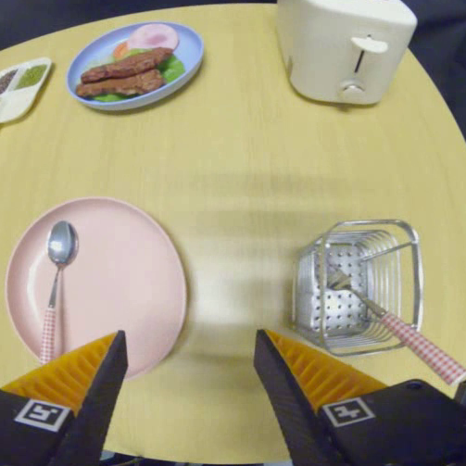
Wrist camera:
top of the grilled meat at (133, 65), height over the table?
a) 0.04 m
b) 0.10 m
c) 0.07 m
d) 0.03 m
a)
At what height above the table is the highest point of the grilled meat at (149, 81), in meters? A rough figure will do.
0.04 m
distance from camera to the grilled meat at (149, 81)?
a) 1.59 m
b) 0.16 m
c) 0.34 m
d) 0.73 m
c)
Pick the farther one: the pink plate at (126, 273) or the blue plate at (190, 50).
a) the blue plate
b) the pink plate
a)
